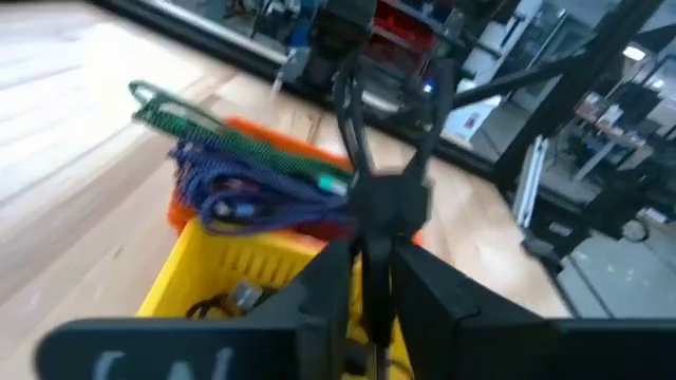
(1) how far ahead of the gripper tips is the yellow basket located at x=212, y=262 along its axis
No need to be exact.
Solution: 62 millimetres.
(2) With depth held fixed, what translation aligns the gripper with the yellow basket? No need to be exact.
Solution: 79 millimetres to the left, 42 millimetres down.
